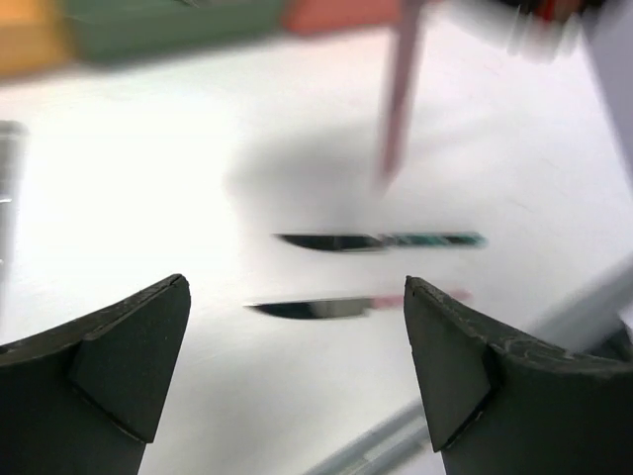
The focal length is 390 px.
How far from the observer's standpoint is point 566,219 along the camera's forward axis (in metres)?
0.478

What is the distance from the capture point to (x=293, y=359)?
0.342m

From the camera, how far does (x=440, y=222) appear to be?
0.412 meters

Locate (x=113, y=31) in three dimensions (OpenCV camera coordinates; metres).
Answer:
(-0.140, -0.150, 0.274)

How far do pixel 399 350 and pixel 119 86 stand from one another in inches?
13.54

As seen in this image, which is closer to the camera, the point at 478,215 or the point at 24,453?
the point at 24,453

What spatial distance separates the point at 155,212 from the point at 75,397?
0.840 ft

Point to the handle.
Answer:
(400, 100)

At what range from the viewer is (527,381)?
2.54 inches

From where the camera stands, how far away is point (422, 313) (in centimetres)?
12.4

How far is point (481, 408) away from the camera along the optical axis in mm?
82

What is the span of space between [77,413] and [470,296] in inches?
15.85

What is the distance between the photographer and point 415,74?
423 mm

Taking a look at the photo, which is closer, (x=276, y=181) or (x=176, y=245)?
(x=176, y=245)

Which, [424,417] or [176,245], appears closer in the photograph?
[176,245]

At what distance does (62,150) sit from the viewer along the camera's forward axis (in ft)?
0.976

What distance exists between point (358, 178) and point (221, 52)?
0.172 m

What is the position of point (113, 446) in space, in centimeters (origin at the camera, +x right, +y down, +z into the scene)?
(-4.8, 5.0, 9.3)
